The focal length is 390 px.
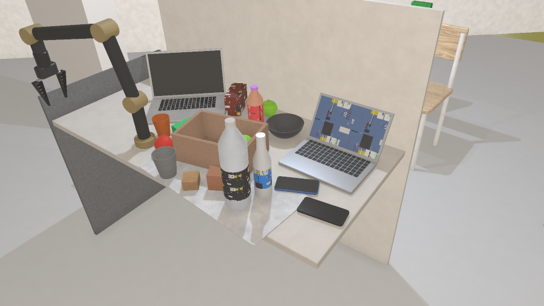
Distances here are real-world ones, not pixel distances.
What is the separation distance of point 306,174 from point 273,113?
43.2 centimetres

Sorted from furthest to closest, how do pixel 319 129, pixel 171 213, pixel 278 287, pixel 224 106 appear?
pixel 171 213 → pixel 278 287 → pixel 224 106 → pixel 319 129

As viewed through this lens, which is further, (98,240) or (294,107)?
(98,240)

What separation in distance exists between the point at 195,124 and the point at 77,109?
28.14 inches

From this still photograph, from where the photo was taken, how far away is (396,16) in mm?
1345

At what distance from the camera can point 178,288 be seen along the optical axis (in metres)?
1.89

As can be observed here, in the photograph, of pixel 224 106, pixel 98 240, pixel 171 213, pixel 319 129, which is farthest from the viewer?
pixel 171 213

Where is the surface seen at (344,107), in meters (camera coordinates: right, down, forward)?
(0.279, -0.174, 1.491)

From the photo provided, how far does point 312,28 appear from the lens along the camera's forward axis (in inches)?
61.64

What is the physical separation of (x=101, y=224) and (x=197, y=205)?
119.0cm

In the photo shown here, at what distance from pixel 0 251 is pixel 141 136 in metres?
1.27

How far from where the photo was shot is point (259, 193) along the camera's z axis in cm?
129.1

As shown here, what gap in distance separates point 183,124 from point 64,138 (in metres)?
0.76

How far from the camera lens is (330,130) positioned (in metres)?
1.52

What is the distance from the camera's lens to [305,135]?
161.2 centimetres

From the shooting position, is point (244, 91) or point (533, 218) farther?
point (533, 218)

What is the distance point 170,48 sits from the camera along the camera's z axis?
217.2 cm

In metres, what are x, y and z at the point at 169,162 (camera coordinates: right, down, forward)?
(-0.356, 0.033, 1.351)

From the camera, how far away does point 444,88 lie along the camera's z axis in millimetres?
2553

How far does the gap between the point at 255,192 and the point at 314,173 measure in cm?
23.1

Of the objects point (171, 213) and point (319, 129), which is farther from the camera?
point (171, 213)

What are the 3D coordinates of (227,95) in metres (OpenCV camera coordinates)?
(-0.199, -0.259, 1.732)

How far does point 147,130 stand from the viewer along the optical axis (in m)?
1.55
